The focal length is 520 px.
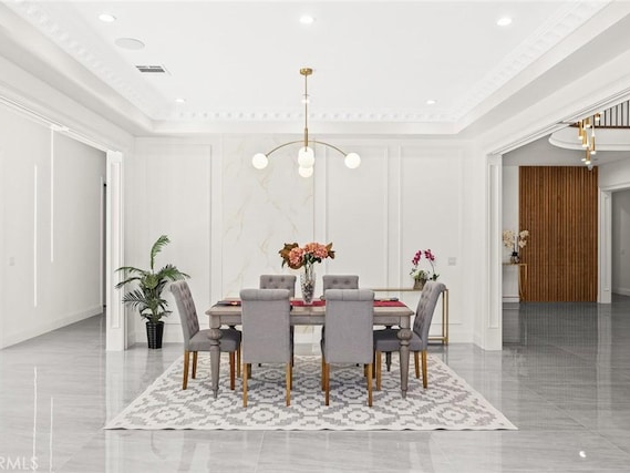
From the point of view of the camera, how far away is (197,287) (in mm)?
7065

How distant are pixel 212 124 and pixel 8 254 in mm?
3139

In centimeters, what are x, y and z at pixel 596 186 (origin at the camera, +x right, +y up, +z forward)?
(606, 107, 1139)

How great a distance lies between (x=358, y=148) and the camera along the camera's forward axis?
7.15 m

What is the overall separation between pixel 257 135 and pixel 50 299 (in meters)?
4.03

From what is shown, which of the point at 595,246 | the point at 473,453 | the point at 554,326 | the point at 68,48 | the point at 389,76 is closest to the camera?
the point at 473,453

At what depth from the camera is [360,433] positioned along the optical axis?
3694mm

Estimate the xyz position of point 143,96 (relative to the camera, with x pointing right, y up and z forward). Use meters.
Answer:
(-1.91, 1.55, 5.81)

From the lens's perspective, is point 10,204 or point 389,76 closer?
point 389,76

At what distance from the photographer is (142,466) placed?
312 cm

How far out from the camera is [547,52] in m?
4.12

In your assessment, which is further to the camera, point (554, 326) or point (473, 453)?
point (554, 326)

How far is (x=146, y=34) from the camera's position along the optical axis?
4.16m

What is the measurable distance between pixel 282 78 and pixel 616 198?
10.6 m

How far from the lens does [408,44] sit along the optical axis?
4.37 metres

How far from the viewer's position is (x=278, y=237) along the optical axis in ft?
23.2

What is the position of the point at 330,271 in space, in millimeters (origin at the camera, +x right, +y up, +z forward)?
(210, -482, 7140)

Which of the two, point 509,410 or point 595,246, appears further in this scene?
point 595,246

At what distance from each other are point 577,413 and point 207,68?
14.3 feet

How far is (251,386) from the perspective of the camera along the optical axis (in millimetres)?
4867

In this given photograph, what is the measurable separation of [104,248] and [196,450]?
780cm

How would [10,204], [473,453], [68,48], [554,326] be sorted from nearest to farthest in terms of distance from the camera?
[473,453], [68,48], [10,204], [554,326]

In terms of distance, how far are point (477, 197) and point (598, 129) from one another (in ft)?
13.0
